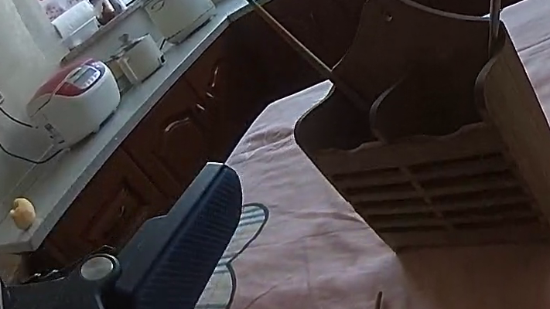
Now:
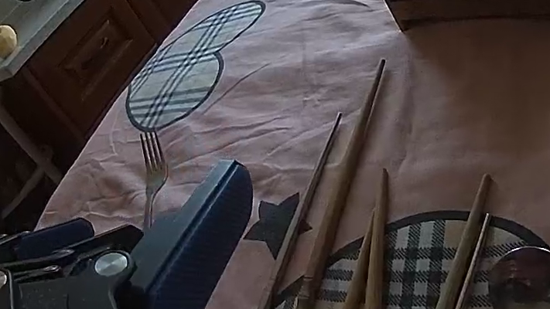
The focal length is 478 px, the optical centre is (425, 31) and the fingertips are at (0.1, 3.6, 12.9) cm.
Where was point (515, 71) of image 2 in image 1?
[501, 306]
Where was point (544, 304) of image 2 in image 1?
out of view
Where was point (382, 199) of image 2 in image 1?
out of view
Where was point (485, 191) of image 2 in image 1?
out of view
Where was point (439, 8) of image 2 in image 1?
[427, 238]
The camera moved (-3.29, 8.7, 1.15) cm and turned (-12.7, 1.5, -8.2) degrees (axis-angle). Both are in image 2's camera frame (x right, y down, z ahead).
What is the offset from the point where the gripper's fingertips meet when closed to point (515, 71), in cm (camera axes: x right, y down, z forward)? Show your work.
Same point in image 1: (501, 306)
Lens distortion: too large to triangulate
Estimated depth ≈ 26.9 cm
Right of the camera = (x - centre x) * depth / focal length = (515 - 425) * 26.9 / 478 = 5.1 cm
Down from the camera = (y - centre y) * depth / focal length = (71 - 31) * 26.9 / 478 = 2.3 cm
Offset = (right, down, depth) - fingertips = (5.1, 2.3, 26.9) - (0.1, 3.6, 12.9) = (5.0, -1.3, 14.0) cm
Is that point where the fingertips would close? no
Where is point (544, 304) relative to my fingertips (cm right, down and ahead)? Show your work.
Same point in image 1: out of view, so can't triangulate
Estimated depth ≈ 15.8 cm
Right of the camera ≈ 4.6 cm
Down from the camera ≈ 10.5 cm
Offset = (right, down, depth) - fingertips = (4.6, 10.5, 15.8) - (0.1, 3.6, 12.9) = (4.5, 6.9, 2.9) cm
Is that point where the fingertips would close? no
